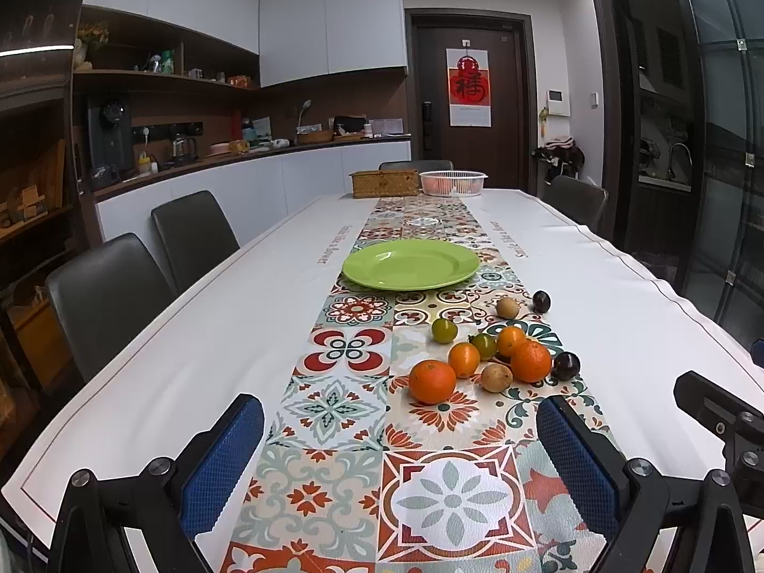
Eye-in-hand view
the green plate at pixel (411,263) is the destination; in depth from the camera, the large orange at pixel (432,378) goes farther
The translation of the wicker box at pixel (369,183) that puts it where the green plate at pixel (411,263) is, in camera coordinates, is 5.4 inches right, 15.5 inches down and 25.7 inches back.
Sliding the white basket at pixel (441,183) over to the large orange at pixel (432,378) would move it in the image in this vertical direction: down.
